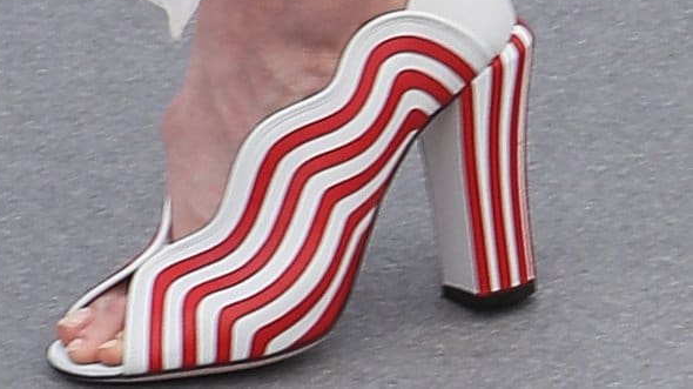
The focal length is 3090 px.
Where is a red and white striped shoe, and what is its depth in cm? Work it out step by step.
Position in the image: (348, 180)
Endpoints: (108, 381), (527, 28)
Span in pixels = sqrt((527 - 108)**2 + (381 - 28)**2) = 548 px
Physical span ~ 20.5 cm
Distance = focal length * physical span / span in pixels = 3090 * 20.5 / 548 = 115.6 cm
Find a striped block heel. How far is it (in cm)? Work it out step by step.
Position in the image: (484, 183)
Endpoints: (477, 308), (519, 24)
Span in pixels = sqrt((519 - 477)**2 + (308 - 24)**2) = 287 px
Physical span ~ 11.0 cm
Distance = focal length * physical span / span in pixels = 3090 * 11.0 / 287 = 118.4 cm
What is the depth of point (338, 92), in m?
1.145
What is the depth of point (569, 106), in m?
1.348
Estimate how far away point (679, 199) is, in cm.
126.8
